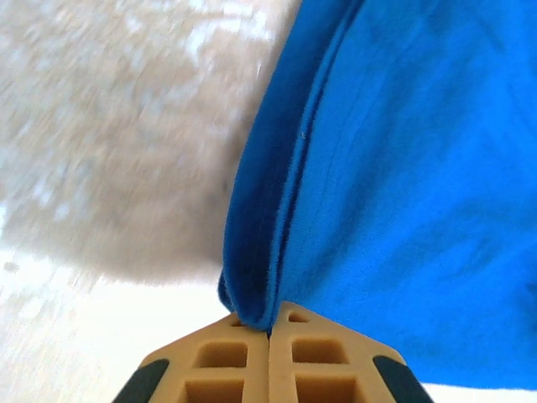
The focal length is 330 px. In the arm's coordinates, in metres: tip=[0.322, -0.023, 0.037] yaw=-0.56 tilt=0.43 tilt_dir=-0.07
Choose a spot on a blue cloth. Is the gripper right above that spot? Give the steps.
Blue cloth: pixel (377, 168)
Spot straight below the gripper: (246, 286)
Offset right in the image: about 0.047 m
Offset up in the image: about 0.038 m
Image right, in the arm's axes = (cos(yaw), sin(yaw)) = (cos(-0.56), sin(-0.56)) = (0.847, -0.531)
Image up, in the arm's axes = (-sin(yaw), cos(yaw)) = (0.531, 0.847)
Move = offset right * image right + offset up * image up = 0.047 * (0.847, -0.531) + 0.038 * (0.531, 0.847) = (0.060, 0.007) m
Goal = tip + move = (0.322, -0.023) + (0.060, 0.007) = (0.382, -0.016) m
Distance to move = sqrt(0.060^2 + 0.007^2) = 0.060 m
Lined up (within 0.02 m)? 0.060 >= 0.02, so no
